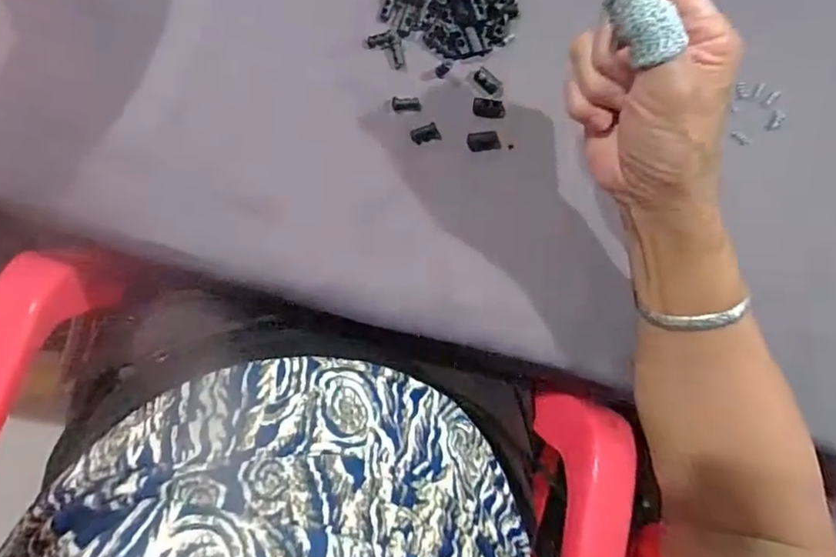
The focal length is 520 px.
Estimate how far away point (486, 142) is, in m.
0.336
